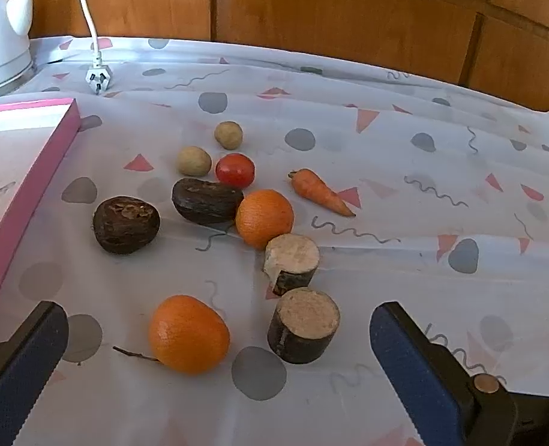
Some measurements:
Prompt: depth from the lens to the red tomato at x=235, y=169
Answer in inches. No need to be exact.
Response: Somewhere near 11 inches.

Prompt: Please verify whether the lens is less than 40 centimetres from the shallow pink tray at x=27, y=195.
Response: Yep.

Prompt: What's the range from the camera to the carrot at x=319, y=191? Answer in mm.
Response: Looks like 290 millimetres.

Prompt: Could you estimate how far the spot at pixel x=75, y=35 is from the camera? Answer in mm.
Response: About 471 millimetres from the camera.

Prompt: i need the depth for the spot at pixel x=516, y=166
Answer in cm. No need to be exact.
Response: It's about 37 centimetres away.

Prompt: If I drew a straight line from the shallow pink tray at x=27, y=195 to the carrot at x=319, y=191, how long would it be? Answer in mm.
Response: Roughly 222 millimetres in a straight line.

